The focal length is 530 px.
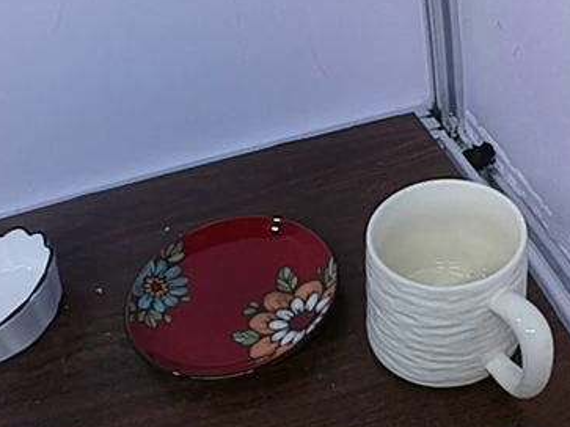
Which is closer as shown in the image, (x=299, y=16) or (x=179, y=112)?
(x=299, y=16)

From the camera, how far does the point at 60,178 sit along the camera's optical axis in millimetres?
575

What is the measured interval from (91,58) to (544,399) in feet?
1.634

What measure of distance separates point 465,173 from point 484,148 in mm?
63

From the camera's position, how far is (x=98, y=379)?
1.164 ft

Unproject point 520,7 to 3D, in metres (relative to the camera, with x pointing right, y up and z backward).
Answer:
(0.192, 0.164, -0.380)

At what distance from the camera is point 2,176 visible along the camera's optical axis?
56.3 cm

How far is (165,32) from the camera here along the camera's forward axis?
0.503 metres

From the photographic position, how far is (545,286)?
35.3 cm

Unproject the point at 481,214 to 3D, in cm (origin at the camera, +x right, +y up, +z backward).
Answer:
(11.5, -0.1, -29.8)

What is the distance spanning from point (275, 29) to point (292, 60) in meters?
0.039

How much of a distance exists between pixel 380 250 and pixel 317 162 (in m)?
0.229

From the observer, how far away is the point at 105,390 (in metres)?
0.346

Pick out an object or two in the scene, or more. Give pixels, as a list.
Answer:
- cream mug (446, 283)

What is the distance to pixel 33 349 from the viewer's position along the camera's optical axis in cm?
38.8

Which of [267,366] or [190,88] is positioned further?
[190,88]

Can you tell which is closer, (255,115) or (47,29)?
(47,29)

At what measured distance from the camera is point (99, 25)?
1.607 ft
